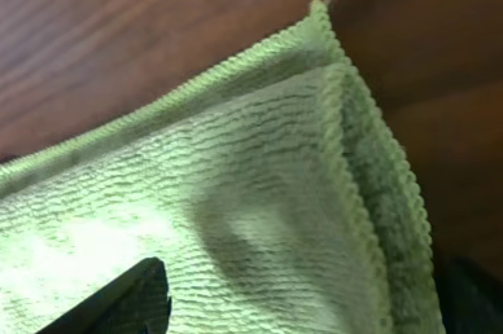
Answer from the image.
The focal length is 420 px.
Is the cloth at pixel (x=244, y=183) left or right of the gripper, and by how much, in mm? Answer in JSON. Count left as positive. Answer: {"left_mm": 13}
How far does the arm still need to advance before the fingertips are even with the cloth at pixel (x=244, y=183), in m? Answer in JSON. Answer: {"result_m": 0.013}
